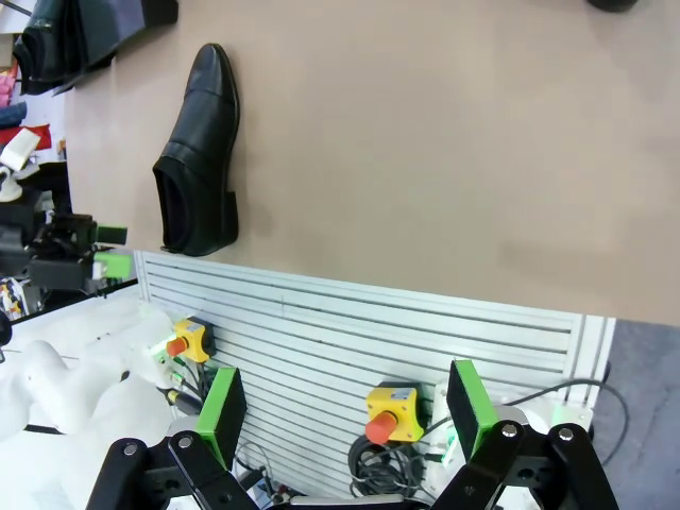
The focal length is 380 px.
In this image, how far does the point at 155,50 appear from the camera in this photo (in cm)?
51.4

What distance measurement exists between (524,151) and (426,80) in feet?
0.36

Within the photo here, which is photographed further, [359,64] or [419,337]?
[419,337]

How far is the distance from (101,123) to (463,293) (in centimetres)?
74.9

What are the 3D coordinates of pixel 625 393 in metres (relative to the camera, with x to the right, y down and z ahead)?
(1.003, 0.456, 1.033)

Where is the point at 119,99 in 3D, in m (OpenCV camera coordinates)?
(-0.414, -0.309, 0.599)

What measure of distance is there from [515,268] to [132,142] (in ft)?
2.09

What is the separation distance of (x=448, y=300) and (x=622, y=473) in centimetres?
138.3

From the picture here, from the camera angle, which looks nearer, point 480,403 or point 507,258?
point 480,403

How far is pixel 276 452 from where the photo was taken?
2.723 ft

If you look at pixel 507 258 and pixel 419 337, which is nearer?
pixel 507 258

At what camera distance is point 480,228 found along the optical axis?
0.34m

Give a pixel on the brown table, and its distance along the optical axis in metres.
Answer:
(425,138), 0.342 metres

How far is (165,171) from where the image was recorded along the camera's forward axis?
0.41 m

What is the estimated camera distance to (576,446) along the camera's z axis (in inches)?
3.36

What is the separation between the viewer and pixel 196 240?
0.44 metres

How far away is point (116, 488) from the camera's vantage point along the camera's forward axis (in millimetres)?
74

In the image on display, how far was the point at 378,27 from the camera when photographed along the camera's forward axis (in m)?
0.33
